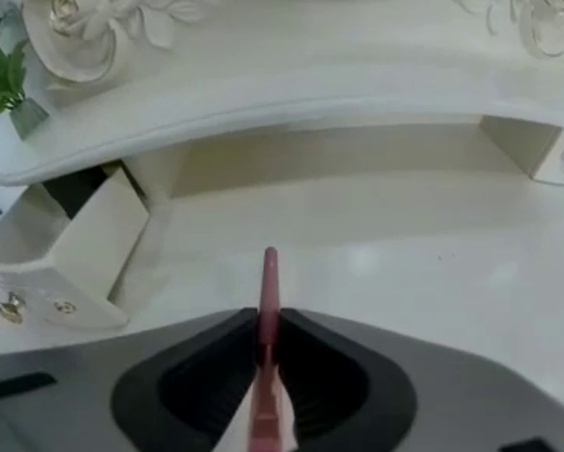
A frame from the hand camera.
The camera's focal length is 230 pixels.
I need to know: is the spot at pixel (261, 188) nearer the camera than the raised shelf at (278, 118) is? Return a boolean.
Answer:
False
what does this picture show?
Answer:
it shows a gripper holding a thin reddish stick-like thing in front of ornate white furniture.
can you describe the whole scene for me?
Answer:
a gripper with black fingers is holding a slim reddish-pink stick-like object in front of a glossy white piece of furniture. a small compartment on the left has been pulled open, and there's carved decoration along the top. a bit of green plant shows at the upper left.
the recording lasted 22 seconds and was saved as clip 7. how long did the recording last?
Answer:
it lasted 22 seconds.
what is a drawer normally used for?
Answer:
it's used for storing small things out of sight.
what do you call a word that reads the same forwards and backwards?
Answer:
a palindrome
